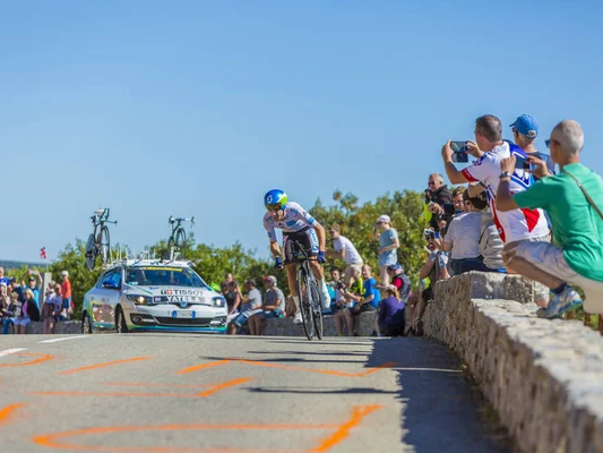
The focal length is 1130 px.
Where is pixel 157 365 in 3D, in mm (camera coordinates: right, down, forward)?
(-1303, 1257, 10231)

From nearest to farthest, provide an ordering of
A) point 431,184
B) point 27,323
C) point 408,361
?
point 408,361
point 431,184
point 27,323

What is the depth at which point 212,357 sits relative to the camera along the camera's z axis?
1103cm

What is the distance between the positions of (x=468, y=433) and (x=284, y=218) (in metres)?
7.81

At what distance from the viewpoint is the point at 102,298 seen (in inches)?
820

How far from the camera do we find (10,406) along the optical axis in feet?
25.0

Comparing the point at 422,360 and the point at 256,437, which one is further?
the point at 422,360

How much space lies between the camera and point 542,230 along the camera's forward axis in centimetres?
994

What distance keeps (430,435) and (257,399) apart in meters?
1.70

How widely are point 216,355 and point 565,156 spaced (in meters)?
4.88

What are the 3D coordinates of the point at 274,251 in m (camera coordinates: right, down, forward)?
(-0.34, 0.32, 14.31)

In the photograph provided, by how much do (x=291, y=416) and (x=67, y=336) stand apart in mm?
8142

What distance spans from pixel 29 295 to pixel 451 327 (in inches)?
851

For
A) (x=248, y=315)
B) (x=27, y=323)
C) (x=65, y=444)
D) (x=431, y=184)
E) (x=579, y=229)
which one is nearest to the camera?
(x=65, y=444)

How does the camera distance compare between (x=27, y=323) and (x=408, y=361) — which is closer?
(x=408, y=361)

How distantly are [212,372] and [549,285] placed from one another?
3206 mm

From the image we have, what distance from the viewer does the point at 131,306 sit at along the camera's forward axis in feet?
65.1

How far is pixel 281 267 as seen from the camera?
1386 centimetres

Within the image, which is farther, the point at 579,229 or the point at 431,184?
the point at 431,184

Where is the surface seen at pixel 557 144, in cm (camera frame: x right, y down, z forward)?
(173, -55, 763)

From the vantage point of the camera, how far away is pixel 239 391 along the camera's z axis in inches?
325

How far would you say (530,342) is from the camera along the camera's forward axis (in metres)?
5.95

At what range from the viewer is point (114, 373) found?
961 cm
